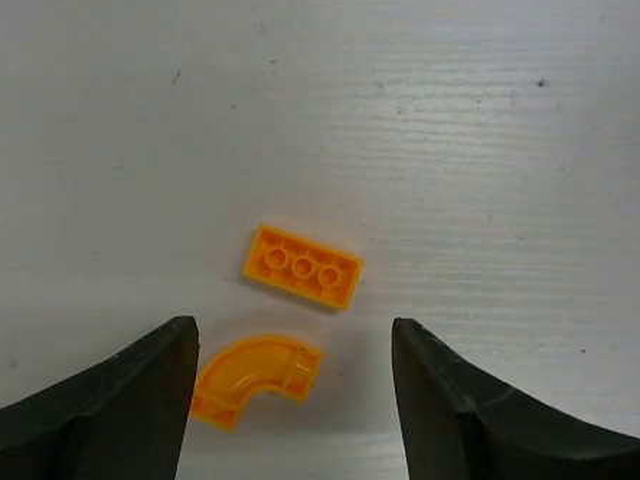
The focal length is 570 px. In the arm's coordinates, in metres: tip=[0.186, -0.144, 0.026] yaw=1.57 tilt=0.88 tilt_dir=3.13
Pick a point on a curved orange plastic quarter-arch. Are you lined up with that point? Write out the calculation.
Curved orange plastic quarter-arch: pixel (280, 365)
Spot straight below the gripper: (302, 322)
Offset right in the image ≈ -0.006 m
Offset up in the image ≈ -0.012 m
Image right, in the arm's axes = (cos(yaw), sin(yaw)) = (cos(1.57), sin(1.57)) = (0.001, 1.000)
Image up, in the arm's axes = (-sin(yaw), cos(yaw)) = (-1.000, 0.001)
Move = offset right × image right + offset up × image up = -0.006 × (0.001, 1.000) + (-0.012) × (-1.000, 0.001) = (0.012, -0.006) m
New position = tip + move = (0.186, -0.144) + (0.012, -0.006) = (0.198, -0.150) m
Distance to move = √(0.012² + (-0.006)²) = 0.013 m
Lined up (within 0.02 m)? 0.013 < 0.02, so yes
